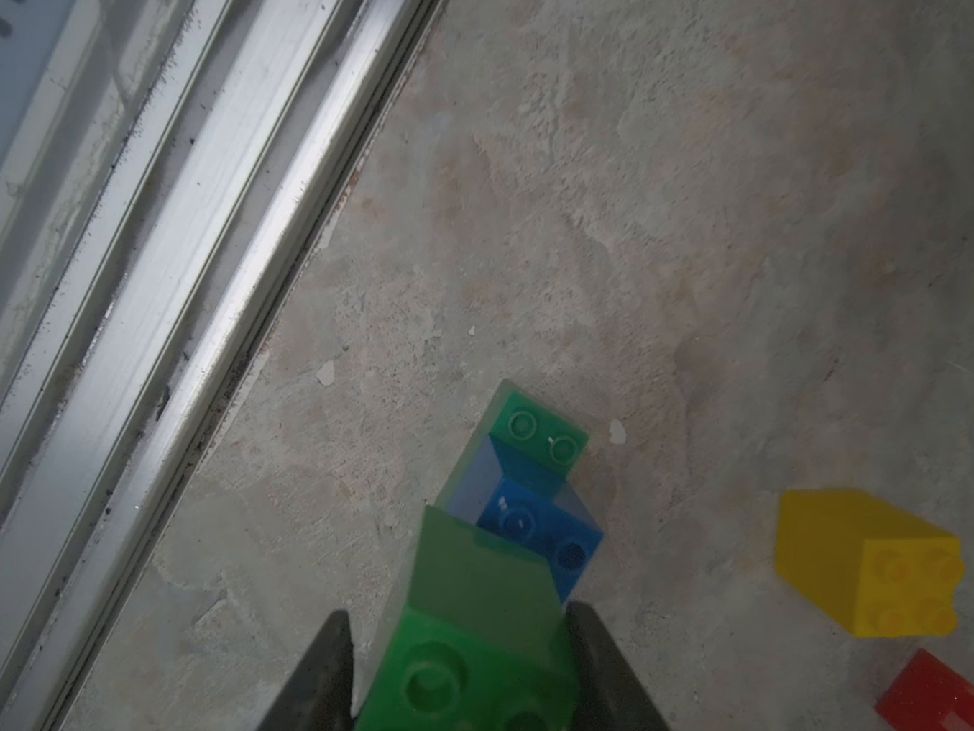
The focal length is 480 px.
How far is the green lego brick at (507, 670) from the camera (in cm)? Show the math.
True span ≈ 2.9 cm
Edge pixels: (393, 633), (577, 693)
Apparent span = √((577 − 393)² + (693 − 633)²) = 194 px
Depth = focal length × true span / apparent span = 480 × 2.9 / 194 = 7.2 cm
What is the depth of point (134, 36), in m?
0.158
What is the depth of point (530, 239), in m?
0.175
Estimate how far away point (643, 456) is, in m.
0.186
